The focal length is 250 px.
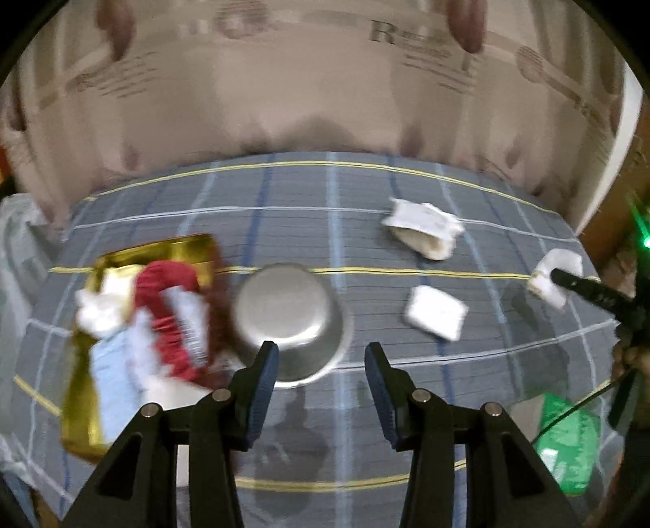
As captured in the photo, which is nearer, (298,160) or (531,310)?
(531,310)

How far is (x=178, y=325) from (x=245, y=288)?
69 mm

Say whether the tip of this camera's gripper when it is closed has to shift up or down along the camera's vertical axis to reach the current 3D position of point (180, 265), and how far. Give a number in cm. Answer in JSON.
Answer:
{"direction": "up", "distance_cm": 4.8}

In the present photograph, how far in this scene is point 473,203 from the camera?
1.246 ft

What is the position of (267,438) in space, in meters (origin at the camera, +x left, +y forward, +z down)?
(0.044, 0.173, 0.131)

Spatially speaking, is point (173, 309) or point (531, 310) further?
point (531, 310)

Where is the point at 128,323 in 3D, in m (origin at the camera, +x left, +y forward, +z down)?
(0.188, 0.189, 0.043)

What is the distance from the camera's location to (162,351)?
6.86 inches

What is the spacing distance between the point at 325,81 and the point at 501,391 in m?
0.480

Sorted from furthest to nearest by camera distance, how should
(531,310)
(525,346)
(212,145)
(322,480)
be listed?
(212,145) → (531,310) → (525,346) → (322,480)

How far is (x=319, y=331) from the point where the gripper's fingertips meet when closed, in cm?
6.6

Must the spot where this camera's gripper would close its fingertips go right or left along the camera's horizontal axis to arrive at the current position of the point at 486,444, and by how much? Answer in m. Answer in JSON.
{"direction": "right", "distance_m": 0.049}

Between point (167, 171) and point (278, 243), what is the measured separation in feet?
1.069

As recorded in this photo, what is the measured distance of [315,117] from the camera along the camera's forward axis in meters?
0.351

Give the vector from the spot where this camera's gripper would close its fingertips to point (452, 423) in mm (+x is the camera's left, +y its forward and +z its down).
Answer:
(-41, -71, 9)

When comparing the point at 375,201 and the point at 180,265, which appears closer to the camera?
the point at 180,265

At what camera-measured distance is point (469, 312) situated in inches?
9.89

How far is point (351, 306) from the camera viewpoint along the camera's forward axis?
0.827ft

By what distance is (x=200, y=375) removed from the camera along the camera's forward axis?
0.604 feet

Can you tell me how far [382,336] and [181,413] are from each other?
0.645 feet

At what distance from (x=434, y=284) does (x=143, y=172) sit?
0.577 m

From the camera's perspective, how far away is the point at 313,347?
19.5 centimetres

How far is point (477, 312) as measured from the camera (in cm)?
25.1

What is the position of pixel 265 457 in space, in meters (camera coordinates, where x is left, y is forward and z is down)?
(0.045, 0.163, 0.145)

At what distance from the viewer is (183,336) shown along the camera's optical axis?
7.36 inches

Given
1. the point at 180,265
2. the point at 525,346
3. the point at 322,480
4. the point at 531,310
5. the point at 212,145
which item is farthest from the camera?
the point at 212,145

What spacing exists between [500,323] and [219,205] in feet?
1.361
